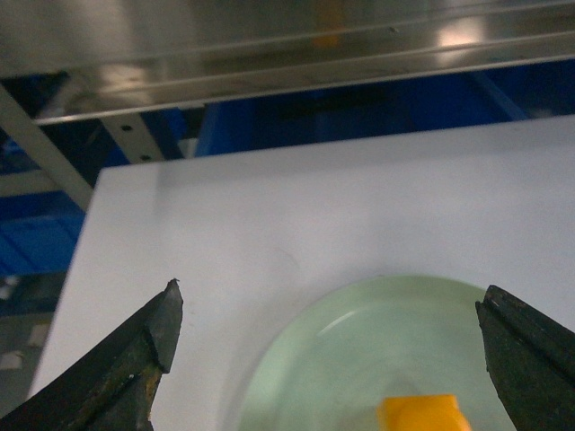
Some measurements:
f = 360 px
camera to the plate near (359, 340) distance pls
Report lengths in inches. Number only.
8.1
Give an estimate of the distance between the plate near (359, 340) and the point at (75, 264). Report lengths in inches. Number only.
8.3
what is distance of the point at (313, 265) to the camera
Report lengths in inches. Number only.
9.5
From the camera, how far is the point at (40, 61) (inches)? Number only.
8.0
